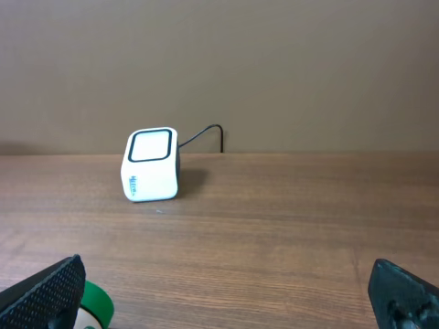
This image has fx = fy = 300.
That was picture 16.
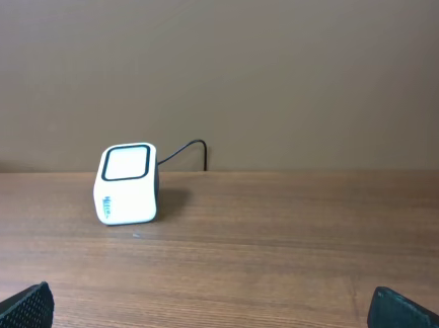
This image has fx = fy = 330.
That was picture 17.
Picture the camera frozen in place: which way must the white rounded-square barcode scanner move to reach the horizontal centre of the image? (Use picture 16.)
right

